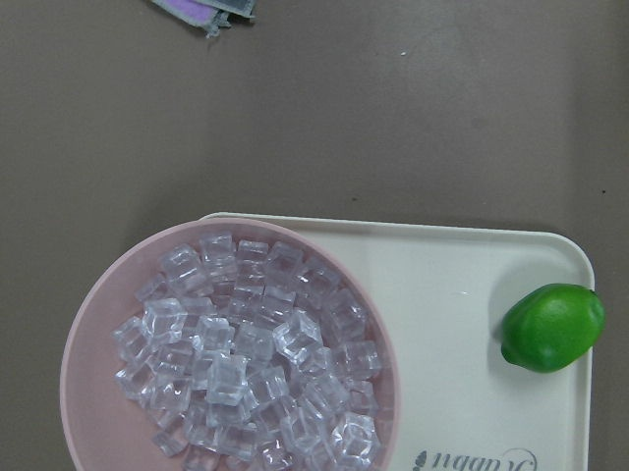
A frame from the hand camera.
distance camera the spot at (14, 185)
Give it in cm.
39.0 centimetres
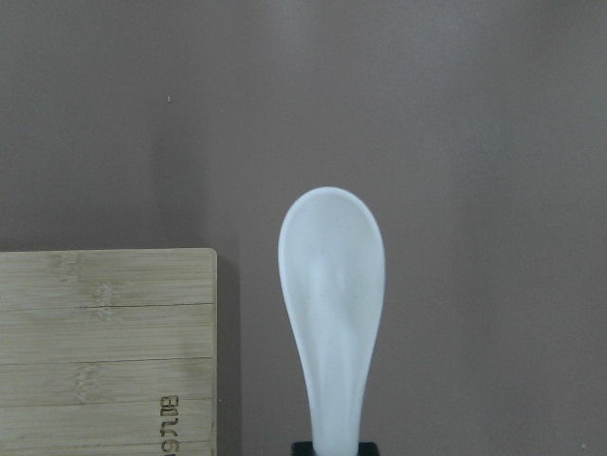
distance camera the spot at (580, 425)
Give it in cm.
27.8 centimetres
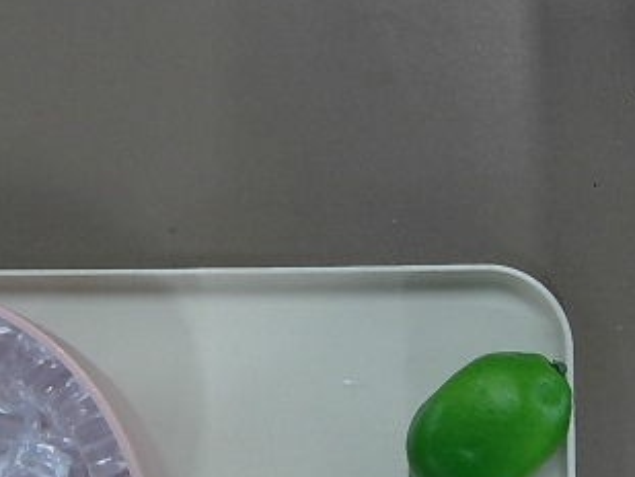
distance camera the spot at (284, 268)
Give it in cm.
41.3 centimetres
